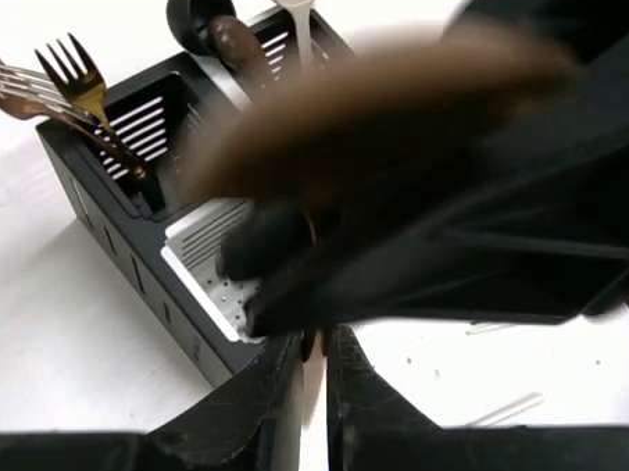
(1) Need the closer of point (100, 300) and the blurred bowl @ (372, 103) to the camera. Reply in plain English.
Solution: The blurred bowl @ (372, 103) is nearer the lens.
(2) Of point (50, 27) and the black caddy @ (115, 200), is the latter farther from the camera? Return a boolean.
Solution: false
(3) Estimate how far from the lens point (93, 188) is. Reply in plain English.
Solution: 0.319 metres or so.
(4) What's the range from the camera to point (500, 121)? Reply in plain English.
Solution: That's 0.089 metres.
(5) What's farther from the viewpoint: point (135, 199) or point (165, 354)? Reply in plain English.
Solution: The more distant is point (165, 354).
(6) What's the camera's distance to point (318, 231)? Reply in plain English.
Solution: About 0.097 metres from the camera.
